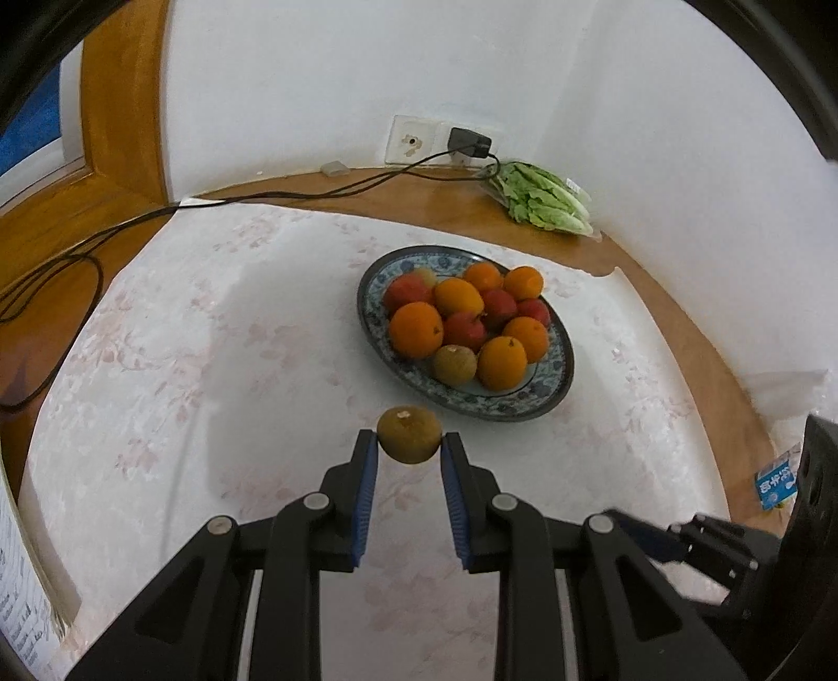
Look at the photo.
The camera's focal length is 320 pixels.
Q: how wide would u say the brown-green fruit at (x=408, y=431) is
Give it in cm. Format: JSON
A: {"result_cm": 2.4}
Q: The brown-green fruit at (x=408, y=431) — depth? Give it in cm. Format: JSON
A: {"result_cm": 11.5}
